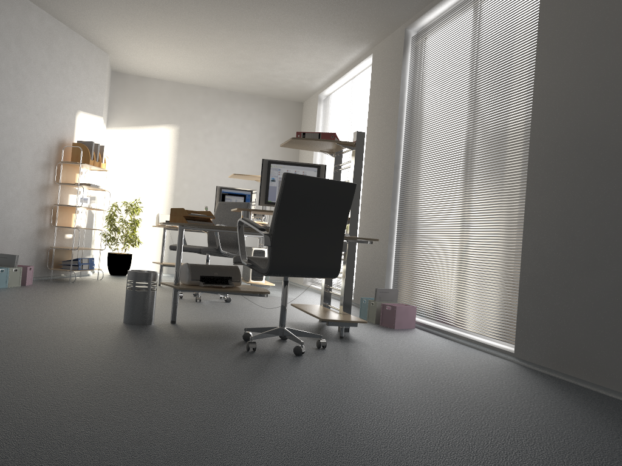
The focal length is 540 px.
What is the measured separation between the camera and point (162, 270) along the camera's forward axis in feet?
21.6

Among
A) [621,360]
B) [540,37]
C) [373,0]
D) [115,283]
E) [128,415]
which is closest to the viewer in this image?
[128,415]

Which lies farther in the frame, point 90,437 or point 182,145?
point 182,145

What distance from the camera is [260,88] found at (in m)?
8.29

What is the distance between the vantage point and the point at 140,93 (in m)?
8.16

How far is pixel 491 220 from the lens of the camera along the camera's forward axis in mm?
3984

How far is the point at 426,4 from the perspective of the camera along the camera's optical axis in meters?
5.06

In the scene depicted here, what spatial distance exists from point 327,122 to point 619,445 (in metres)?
6.40

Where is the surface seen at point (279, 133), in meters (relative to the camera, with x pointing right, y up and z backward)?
(-0.51, 1.63, -8.81)

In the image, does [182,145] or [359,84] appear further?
[182,145]

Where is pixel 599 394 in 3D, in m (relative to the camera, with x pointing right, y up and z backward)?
(1.50, -0.84, -2.80)

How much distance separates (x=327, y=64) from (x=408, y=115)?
6.46 ft

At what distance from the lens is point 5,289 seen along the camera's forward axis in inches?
199

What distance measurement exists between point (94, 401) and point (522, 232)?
9.34ft

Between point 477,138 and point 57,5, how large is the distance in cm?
464

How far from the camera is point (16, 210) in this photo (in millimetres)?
5749

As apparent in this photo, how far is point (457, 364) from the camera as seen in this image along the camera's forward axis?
327cm

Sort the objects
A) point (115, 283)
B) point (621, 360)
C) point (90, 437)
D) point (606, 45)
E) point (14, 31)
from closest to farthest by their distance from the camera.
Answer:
point (90, 437), point (621, 360), point (606, 45), point (14, 31), point (115, 283)

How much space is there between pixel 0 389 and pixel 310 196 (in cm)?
177

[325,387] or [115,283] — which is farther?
[115,283]

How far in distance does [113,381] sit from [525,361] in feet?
8.06

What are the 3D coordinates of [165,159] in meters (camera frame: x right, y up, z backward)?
(-2.23, 1.12, -8.26)

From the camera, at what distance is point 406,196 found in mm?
5307
